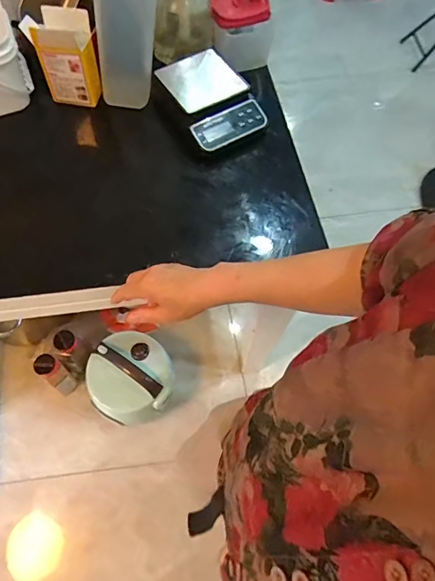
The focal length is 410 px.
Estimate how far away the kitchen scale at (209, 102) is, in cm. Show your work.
Edge pixels: (183, 58), (232, 147)
True size ~ 20.3 cm
Apparent size = sqrt((232 - 183)**2 + (147 - 58)**2) = 102 px
Depth = focal length * true size / apparent size = 410 * 20.3 / 102 = 81.6 cm
